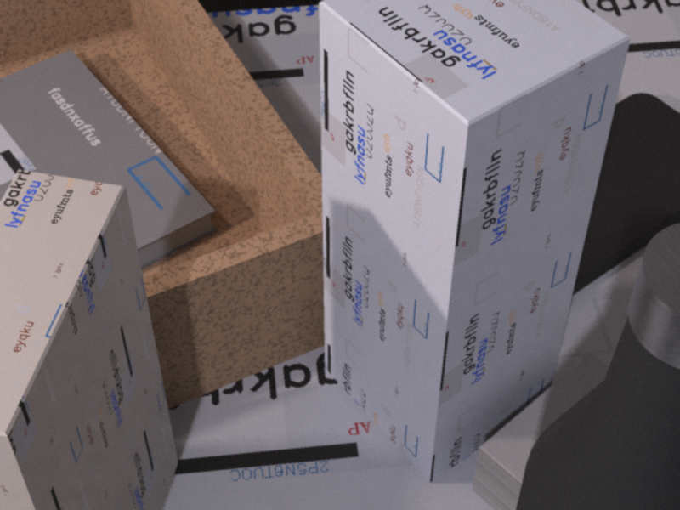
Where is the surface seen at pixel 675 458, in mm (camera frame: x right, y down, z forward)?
(80, 49, 287)

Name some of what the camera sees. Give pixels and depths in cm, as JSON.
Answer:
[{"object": "box", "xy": [456, 205], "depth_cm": 36.8}]

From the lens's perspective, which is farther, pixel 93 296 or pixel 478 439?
pixel 478 439

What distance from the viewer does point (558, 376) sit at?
524 mm

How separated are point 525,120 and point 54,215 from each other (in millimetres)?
145

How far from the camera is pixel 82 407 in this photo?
36.8 centimetres

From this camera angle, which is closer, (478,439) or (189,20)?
(478,439)

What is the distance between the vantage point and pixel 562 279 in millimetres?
446

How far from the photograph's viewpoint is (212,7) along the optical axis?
190.7cm

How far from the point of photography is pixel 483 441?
0.497 metres

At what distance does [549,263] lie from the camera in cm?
43.1

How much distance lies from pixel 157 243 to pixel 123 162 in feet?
0.175

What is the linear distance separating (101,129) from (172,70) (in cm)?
5.5

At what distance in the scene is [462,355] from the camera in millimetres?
434

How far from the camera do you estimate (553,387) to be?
481mm

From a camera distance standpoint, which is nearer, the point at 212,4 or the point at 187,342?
the point at 187,342

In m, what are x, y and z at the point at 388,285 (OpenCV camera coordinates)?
(0.018, 0.011, 0.434)

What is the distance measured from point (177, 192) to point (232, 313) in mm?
107
